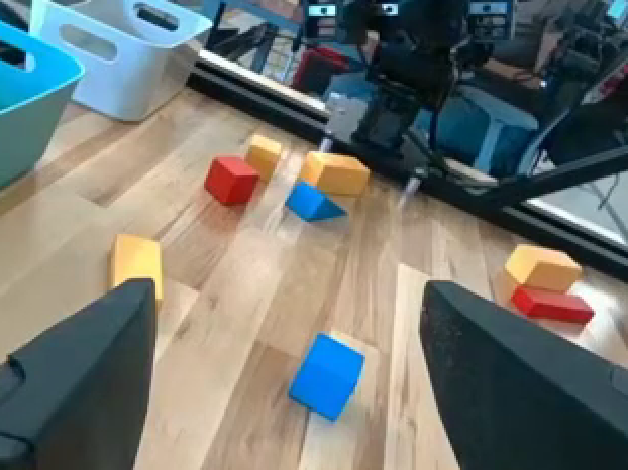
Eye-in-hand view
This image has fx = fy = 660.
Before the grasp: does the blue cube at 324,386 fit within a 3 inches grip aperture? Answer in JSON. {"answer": true}
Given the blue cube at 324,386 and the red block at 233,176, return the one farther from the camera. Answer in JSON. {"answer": "red block"}
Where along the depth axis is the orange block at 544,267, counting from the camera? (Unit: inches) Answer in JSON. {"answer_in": 24}
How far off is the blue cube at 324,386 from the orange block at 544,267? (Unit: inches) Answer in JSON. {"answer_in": 14}
